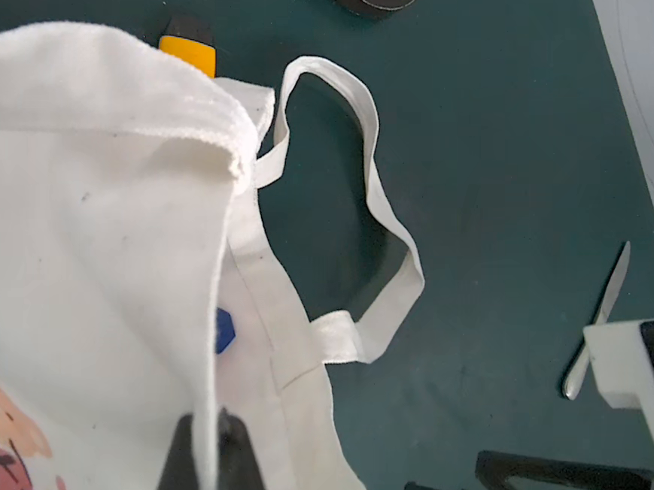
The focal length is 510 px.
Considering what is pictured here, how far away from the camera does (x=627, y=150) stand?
25.63 inches

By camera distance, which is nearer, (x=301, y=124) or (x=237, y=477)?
(x=237, y=477)

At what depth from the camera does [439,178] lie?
453mm

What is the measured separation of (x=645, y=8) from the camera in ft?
2.14

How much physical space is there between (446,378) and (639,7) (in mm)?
498

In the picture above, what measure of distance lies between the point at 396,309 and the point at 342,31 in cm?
20.5

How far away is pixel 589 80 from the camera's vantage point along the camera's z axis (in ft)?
2.04

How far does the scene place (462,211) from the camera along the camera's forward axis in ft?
1.53

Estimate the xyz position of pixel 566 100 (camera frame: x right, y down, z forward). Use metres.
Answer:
(0.243, -0.148, 0.586)

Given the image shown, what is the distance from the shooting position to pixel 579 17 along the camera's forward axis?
0.63m

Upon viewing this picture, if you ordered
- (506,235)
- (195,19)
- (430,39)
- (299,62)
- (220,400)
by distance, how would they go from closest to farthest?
(220,400), (195,19), (299,62), (430,39), (506,235)

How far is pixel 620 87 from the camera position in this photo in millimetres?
690

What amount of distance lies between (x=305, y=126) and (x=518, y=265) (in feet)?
0.81

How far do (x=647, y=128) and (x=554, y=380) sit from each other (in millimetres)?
343

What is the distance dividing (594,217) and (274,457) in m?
0.46

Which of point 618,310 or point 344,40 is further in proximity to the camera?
point 618,310

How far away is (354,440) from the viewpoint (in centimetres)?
38.1

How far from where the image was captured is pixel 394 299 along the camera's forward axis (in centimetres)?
40.5

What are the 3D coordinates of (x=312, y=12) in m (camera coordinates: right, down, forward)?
(-0.011, -0.170, 0.381)

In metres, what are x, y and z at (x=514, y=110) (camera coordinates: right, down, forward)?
(0.174, -0.125, 0.528)

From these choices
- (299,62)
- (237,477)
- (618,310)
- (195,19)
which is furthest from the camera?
(618,310)

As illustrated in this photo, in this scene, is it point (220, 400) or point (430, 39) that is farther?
point (430, 39)

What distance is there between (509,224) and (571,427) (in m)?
0.17
